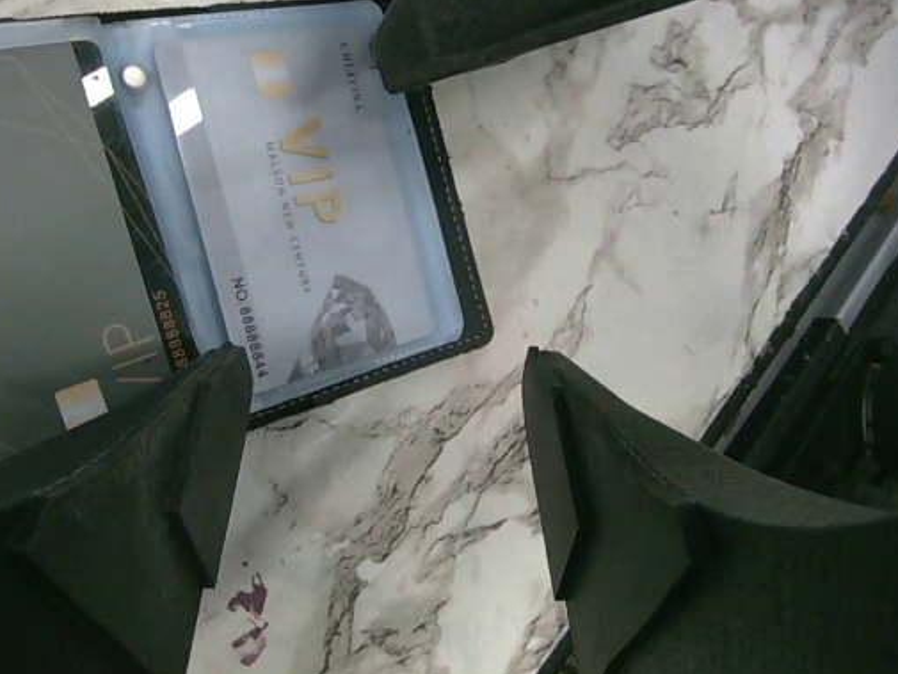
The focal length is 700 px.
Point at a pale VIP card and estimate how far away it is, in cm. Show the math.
Location: (278, 102)
Opposite edges: (257, 19), (346, 365)
Size in pixels = sqrt((346 - 257)**2 + (365 - 19)**2) = 357 px
Actual size ~ 9.0 cm
Depth = focal length * actual size / size in pixels = 700 * 9.0 / 357 = 17.6 cm
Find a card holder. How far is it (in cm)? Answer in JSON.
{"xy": [210, 173], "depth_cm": 16.4}
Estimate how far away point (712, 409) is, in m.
0.27
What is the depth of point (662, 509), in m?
0.07
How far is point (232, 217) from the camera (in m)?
0.17
